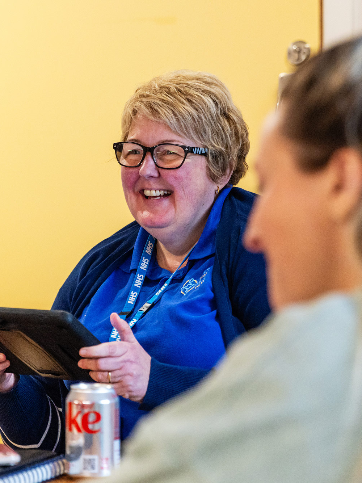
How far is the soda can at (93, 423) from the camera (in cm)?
200.3
